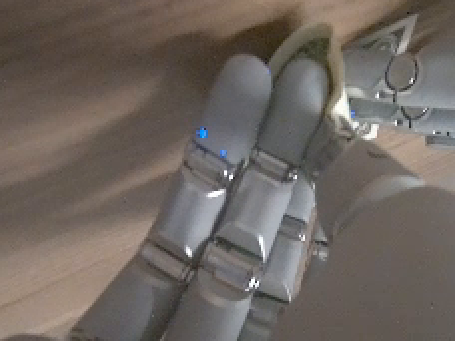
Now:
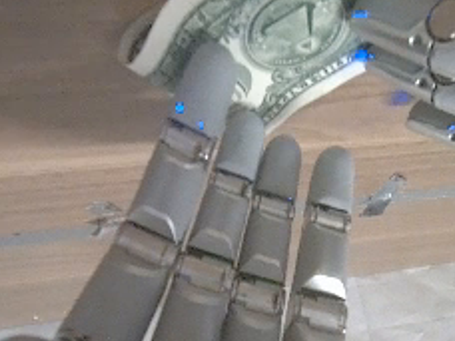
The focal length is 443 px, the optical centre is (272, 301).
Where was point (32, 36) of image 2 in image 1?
[74, 247]
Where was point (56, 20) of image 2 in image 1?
[88, 234]
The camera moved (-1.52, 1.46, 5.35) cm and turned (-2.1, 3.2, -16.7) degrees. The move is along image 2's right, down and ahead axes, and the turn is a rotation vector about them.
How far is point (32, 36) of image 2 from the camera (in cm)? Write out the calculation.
Same point in image 1: (74, 247)
Lens distortion: small, but non-square pixels can throw off triangulation
Depth ≈ 11.4 cm
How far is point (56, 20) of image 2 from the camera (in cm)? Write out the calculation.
Same point in image 1: (88, 234)
Lens distortion: small, but non-square pixels can throw off triangulation
Depth ≈ 11.0 cm
